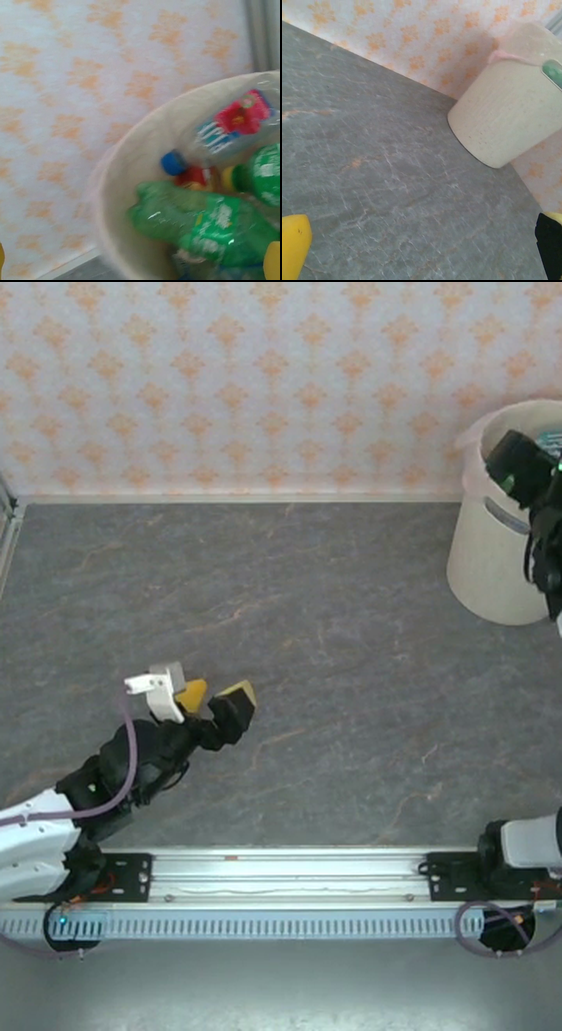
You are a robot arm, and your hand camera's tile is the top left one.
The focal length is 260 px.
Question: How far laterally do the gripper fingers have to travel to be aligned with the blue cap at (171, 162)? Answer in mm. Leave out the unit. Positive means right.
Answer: 48

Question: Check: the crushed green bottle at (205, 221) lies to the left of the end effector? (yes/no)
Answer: No.

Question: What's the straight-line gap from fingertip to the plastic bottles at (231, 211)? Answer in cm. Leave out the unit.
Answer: 16.0

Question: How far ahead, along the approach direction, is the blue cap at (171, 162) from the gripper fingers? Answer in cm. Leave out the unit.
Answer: 23.3

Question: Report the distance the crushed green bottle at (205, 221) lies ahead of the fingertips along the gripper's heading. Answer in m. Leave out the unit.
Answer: 0.112

